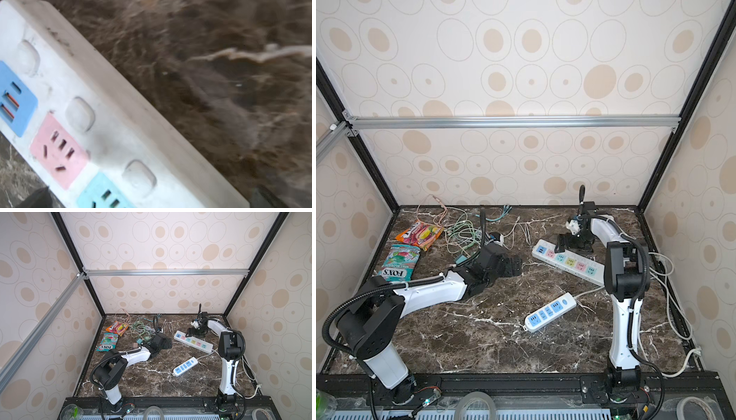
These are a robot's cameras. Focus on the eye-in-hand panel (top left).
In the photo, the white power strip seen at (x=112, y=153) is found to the left of the gripper.
